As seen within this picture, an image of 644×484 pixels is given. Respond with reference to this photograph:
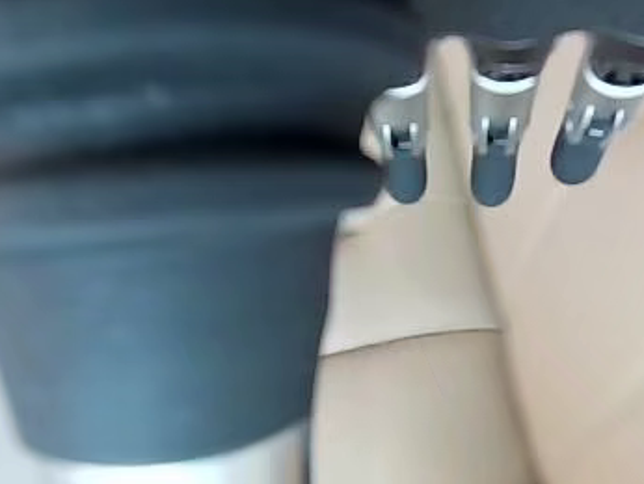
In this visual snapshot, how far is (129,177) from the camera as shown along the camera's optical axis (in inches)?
2.19

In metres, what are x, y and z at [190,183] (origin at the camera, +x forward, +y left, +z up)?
(0.055, 0.012, 0.005)

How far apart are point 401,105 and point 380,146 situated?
0.041ft

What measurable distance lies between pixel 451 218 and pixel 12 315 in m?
0.689

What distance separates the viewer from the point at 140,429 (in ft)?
0.208

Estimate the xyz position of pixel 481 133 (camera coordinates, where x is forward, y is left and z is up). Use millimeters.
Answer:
(177, -50, 34)

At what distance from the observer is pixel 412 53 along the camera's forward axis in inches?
2.40

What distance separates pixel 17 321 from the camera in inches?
2.56

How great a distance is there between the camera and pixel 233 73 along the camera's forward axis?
5.4 cm

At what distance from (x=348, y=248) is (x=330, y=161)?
685 millimetres

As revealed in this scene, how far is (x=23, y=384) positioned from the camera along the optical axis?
0.069 metres

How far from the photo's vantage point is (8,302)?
65mm

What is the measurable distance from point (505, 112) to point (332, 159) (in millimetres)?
122

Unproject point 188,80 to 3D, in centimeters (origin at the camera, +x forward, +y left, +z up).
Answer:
(5.4, 1.1, 1.4)

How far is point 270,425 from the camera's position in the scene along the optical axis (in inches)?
2.59

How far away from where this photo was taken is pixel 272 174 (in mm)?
56

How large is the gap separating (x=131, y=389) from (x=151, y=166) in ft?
0.080

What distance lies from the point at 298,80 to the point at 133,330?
0.100ft
